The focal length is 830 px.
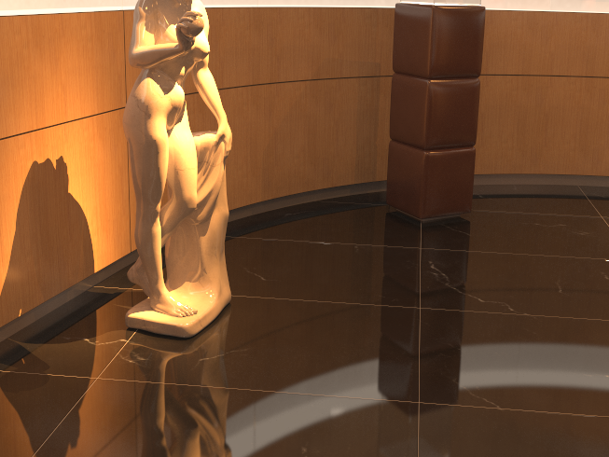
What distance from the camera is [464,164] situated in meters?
5.77

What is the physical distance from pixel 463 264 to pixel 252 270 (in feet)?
4.17

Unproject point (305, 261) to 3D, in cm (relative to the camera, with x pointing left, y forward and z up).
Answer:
(-1, 497, -20)

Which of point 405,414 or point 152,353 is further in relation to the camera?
point 152,353

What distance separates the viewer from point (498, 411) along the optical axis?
10.8 feet

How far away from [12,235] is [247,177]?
2192mm

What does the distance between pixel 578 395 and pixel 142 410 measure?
5.79ft

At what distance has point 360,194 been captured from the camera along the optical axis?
6.52 m

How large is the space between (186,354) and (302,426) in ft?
2.60

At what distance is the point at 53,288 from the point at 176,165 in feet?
2.90

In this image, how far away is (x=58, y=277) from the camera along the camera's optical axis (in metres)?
4.12

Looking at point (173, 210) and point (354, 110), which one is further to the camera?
point (354, 110)

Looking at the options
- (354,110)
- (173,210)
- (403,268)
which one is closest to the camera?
(173,210)

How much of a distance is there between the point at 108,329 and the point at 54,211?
0.62 meters

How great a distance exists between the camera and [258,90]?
5.60m

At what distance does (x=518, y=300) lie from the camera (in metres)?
4.42

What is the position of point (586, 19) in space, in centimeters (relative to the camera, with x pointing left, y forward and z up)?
(-227, 650, 169)

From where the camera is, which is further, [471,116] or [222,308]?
[471,116]

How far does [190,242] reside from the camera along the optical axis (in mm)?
4130

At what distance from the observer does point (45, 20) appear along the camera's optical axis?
148 inches

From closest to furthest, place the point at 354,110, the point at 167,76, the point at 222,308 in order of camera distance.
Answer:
the point at 167,76 → the point at 222,308 → the point at 354,110

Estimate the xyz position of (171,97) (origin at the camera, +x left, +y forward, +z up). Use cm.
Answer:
(59, 369, 58)

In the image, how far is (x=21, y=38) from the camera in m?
3.62
